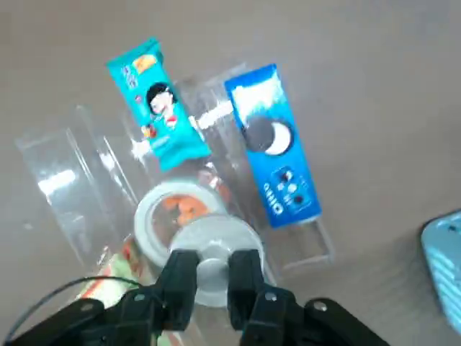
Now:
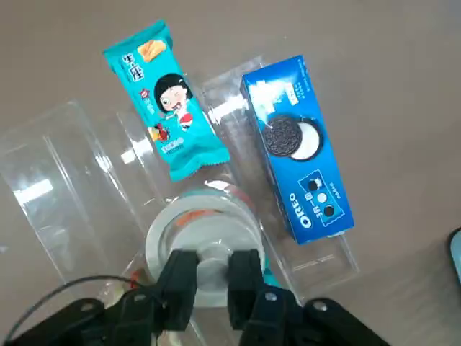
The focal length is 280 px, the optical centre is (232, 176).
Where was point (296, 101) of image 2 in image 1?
[270, 103]
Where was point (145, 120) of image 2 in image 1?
[139, 121]
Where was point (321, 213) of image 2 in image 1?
[291, 201]
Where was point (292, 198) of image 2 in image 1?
[266, 187]
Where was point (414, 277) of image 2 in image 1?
[387, 264]
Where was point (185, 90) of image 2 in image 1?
[171, 96]
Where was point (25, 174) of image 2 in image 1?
[46, 167]
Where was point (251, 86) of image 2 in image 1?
[230, 90]
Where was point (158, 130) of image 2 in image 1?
[148, 129]
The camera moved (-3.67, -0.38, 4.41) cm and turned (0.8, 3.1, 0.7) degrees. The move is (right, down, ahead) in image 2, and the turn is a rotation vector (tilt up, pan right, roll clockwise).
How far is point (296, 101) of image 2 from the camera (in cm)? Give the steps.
Match in image 1: (270, 103)
Lens distortion: small
Without the rotation = (270, 103) rotated by (-0.8, -3.1, -0.7) degrees = (254, 107)
Shift in x = 254 - 296 = -42 px
Pixels from centre = 254 - 232 = 22 px
Depth = (focal length * move right - pixels from centre * move ahead) / shift = (280 * (-3.67) - 22 * 4.41) / (-42) = (-1027.6 - 97.02) / (-42) = -1124.62 / (-42) = 26.8 cm
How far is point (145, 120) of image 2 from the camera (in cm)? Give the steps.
Match in image 1: (139, 121)
Lens distortion: small
Without the rotation = (139, 121) rotated by (-0.8, -3.1, -0.7) degrees = (121, 125)
Shift in x = 121 - 145 = -24 px
Pixels from centre = 121 - 232 = -111 px
Depth = (focal length * move right - pixels from centre * move ahead) / shift = (280 * (-3.67) - (-111) * 4.41) / (-24) = (-1027.6 - (-489.51)) / (-24) = -538.09 / (-24) = 22.4 cm
